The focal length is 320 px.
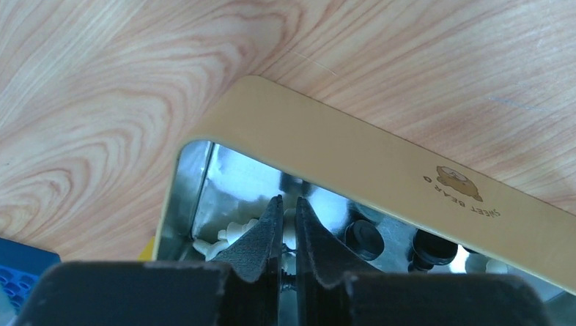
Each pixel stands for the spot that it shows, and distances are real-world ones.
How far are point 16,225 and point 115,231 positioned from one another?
7.9 centimetres

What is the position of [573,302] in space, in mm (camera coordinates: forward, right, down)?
(147, 136, 67)

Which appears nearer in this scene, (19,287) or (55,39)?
(55,39)

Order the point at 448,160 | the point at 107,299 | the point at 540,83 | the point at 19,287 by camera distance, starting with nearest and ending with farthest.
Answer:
the point at 107,299
the point at 540,83
the point at 448,160
the point at 19,287

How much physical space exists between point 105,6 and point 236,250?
10.9 centimetres

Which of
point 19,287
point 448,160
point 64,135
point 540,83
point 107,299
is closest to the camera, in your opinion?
point 107,299

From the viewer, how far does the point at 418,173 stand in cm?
11.1

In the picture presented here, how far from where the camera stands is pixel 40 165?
18.0 centimetres

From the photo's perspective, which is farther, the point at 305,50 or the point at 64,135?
the point at 64,135

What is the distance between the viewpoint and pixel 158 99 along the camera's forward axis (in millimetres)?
142

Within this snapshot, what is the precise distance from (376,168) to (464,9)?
0.194ft

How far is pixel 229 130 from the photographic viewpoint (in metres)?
0.089

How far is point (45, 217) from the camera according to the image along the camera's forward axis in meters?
0.207

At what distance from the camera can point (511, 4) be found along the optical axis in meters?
0.099

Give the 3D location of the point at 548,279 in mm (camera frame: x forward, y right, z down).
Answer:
(91, 77, 34)

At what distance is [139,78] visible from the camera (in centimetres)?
13.8

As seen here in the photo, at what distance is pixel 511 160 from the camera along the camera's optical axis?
126 mm

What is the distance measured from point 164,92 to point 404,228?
0.421ft

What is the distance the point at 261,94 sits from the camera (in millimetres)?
115

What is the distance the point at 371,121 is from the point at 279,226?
0.057 meters

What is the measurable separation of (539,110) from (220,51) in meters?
0.122

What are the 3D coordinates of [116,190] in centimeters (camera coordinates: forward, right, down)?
(18.0, -9.7, 1.6)
